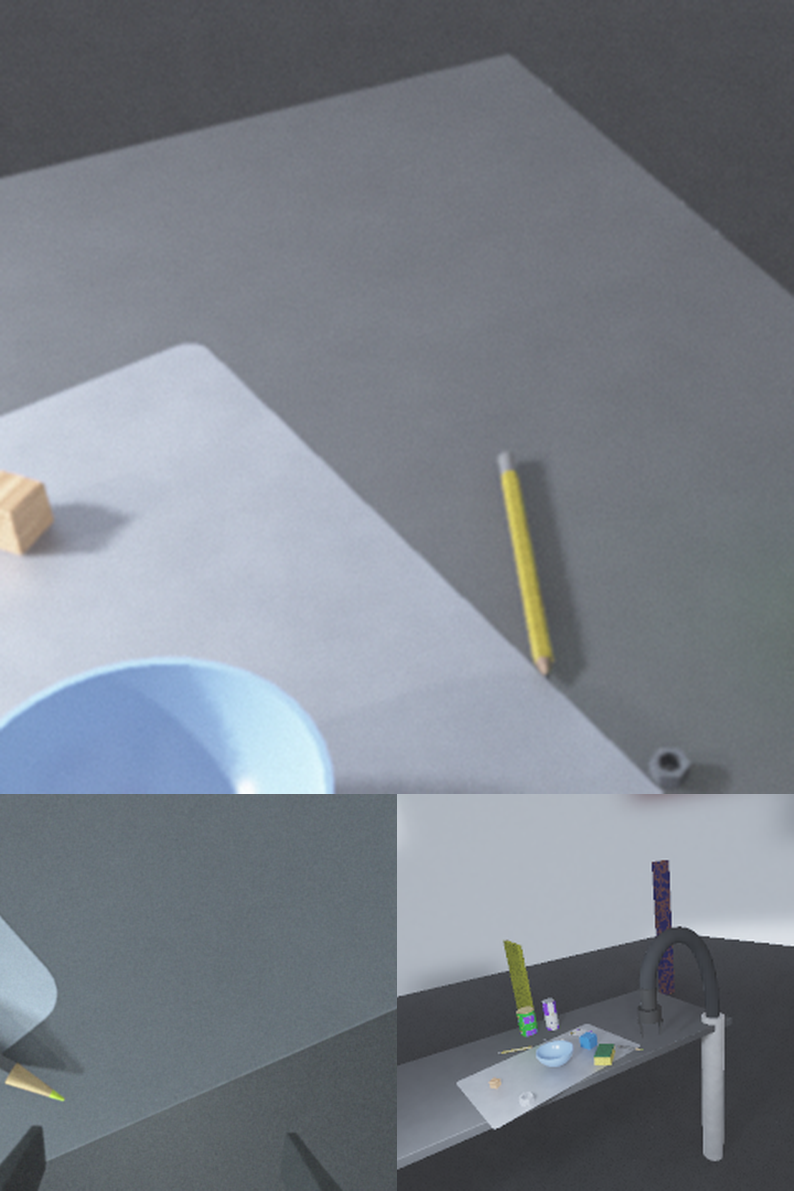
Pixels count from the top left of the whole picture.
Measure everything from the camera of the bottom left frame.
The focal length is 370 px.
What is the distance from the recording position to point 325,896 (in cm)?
12.5

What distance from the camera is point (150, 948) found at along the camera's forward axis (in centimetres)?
12.5

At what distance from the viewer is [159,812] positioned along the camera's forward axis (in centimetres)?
11.3

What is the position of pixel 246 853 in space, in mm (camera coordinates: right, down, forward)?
(15, -44, 119)

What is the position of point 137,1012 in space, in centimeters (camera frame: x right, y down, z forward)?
(-2.2, 0.7, 13.1)

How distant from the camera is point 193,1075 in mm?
140

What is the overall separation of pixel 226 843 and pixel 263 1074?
0.865 metres

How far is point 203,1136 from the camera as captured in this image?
0.971 m

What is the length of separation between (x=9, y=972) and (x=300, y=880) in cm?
10.3

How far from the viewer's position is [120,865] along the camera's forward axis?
11.6 cm

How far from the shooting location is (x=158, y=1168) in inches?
38.97

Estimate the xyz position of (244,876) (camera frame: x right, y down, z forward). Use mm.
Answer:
(14, -37, 121)

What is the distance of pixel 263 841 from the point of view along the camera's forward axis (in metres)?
0.119

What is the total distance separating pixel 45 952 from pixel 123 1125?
0.075 m

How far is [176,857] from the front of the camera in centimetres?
11.7
